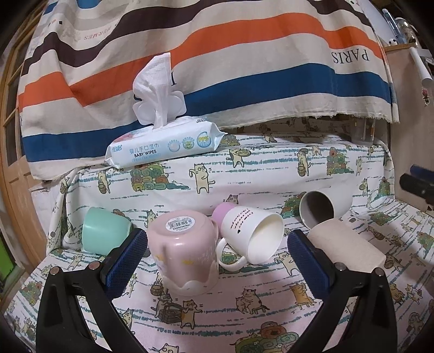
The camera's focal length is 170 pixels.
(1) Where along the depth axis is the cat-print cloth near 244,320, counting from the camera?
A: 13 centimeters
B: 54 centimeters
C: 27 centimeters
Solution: A
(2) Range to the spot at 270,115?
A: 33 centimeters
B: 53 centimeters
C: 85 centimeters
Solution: A
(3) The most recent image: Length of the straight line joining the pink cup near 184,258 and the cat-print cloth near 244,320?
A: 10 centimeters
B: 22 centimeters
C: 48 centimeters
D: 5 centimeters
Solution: A
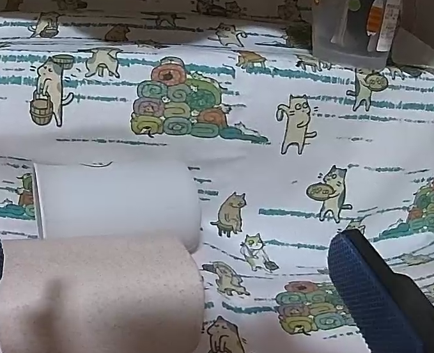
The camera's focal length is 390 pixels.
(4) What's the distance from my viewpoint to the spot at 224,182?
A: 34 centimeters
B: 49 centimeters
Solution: A
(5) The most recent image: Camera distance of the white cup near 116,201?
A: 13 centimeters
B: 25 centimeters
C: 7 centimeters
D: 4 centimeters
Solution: B
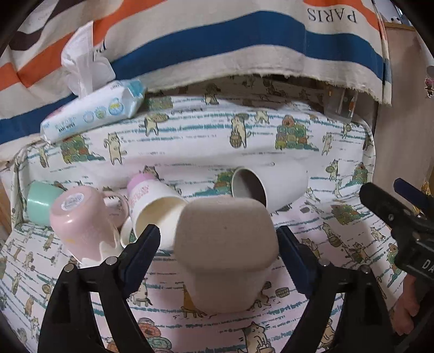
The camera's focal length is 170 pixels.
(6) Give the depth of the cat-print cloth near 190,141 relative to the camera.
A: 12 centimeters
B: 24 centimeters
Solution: B
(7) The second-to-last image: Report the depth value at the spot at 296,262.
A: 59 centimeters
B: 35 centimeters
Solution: B
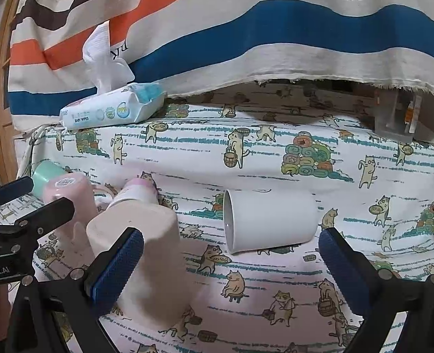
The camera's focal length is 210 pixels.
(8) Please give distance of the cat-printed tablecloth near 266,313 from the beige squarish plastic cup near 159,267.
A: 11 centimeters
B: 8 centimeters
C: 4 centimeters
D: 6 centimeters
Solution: A
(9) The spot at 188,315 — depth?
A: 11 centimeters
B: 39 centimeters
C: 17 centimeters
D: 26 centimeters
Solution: C
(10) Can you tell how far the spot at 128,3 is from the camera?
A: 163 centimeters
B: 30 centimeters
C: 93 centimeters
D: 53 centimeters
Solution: B
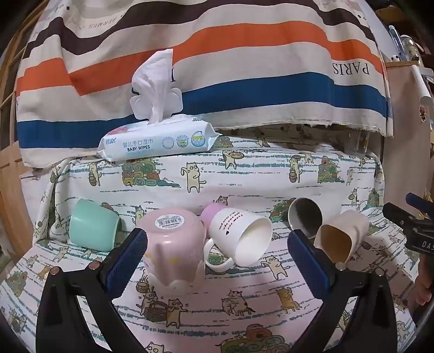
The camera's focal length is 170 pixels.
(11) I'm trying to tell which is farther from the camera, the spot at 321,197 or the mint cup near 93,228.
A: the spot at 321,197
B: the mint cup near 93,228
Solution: A
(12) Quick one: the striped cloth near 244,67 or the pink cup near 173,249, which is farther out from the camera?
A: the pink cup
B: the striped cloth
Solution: B
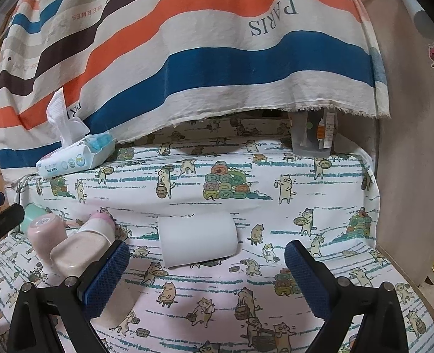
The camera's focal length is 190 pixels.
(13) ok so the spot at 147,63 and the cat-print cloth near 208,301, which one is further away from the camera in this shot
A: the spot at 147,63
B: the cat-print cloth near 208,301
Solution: A
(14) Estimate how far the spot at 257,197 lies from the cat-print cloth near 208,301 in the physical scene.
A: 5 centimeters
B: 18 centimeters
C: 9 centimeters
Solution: B
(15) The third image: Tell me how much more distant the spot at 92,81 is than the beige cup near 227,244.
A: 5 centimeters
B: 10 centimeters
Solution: B
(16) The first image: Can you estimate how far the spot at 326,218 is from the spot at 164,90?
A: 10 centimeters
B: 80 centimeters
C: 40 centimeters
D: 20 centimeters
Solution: C
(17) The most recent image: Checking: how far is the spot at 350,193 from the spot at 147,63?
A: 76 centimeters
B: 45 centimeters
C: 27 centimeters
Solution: B
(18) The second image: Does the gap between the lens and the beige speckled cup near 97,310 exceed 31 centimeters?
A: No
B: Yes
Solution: A
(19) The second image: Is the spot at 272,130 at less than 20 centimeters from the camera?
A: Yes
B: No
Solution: B
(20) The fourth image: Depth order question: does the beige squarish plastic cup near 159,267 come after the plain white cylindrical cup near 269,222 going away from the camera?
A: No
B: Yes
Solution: A
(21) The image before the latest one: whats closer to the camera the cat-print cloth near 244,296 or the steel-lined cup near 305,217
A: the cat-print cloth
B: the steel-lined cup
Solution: A
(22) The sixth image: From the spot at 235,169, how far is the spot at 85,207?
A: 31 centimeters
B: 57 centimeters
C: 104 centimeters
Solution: A
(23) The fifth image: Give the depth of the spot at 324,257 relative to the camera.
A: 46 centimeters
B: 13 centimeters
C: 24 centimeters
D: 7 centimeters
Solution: D
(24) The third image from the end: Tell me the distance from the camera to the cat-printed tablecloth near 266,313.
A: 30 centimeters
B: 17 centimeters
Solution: B
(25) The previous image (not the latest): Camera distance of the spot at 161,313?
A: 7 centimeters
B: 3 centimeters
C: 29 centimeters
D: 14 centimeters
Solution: D
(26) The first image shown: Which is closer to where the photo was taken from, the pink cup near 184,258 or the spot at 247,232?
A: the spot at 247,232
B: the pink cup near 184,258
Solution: B
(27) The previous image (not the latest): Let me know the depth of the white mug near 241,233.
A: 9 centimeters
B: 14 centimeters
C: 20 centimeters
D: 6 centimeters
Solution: C
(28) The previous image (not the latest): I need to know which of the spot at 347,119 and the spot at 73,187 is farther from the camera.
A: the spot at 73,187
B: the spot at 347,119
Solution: B
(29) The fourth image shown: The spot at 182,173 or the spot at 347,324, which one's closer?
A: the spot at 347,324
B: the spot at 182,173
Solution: A
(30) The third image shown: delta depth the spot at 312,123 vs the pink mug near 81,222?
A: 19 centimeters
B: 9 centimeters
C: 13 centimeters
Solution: C
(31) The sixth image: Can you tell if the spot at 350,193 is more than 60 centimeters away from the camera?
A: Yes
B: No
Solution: B
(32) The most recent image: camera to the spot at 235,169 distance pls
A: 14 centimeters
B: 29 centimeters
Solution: B
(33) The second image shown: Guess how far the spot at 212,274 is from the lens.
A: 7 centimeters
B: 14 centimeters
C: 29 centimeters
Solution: C
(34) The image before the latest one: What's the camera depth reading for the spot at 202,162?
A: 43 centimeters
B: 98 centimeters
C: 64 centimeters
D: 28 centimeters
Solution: D
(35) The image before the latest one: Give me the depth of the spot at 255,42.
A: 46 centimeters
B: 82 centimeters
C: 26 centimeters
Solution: C
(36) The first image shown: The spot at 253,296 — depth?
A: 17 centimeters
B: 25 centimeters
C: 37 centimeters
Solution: A
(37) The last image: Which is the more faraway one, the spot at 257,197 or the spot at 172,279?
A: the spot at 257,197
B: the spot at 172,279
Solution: A
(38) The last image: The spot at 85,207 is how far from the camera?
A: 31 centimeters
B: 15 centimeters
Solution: A
